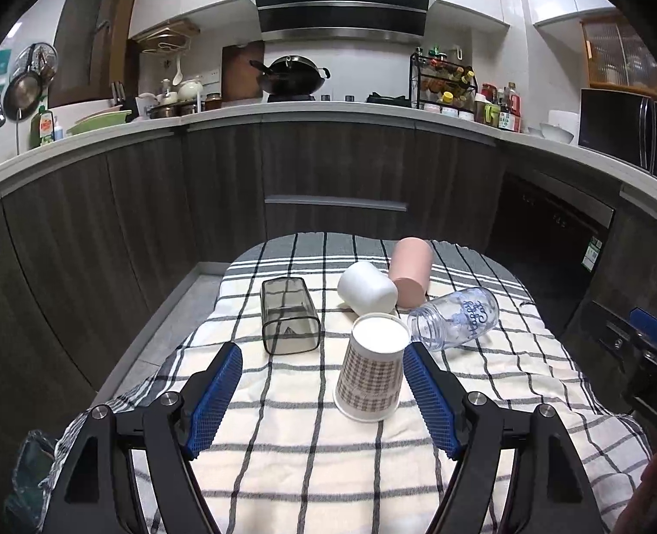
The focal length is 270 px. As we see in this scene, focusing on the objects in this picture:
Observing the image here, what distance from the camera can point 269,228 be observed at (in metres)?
1.146

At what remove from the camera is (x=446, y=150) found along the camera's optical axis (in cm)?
90.2

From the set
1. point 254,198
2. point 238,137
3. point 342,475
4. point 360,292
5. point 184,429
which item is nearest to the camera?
point 184,429

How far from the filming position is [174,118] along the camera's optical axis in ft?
2.743

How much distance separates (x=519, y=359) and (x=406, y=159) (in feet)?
2.814

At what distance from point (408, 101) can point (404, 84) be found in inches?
15.00

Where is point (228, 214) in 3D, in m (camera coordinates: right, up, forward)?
(-0.446, 0.240, 1.120)

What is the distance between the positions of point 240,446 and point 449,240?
1.127 metres

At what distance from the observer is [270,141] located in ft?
3.110

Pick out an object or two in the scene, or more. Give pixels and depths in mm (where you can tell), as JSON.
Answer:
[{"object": "checkered cloth", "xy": [291, 450], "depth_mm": 199}, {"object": "pink cup", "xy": [409, 265], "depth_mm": 387}, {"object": "smoky square cup", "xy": [288, 315]}, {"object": "spice rack", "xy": [444, 81], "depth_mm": 1045}, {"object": "wok", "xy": [293, 80], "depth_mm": 973}, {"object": "white cup", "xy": [368, 287], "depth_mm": 341}]

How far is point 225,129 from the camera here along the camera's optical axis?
3.035ft

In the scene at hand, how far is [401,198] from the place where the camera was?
3.370 ft

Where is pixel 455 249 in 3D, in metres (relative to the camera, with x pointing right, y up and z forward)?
(0.298, 0.043, 0.573)

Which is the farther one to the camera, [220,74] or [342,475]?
[220,74]

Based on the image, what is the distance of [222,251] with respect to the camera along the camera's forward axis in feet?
4.012

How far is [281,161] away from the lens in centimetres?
99.2

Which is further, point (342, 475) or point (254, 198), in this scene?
point (254, 198)

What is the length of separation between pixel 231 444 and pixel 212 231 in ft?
3.691
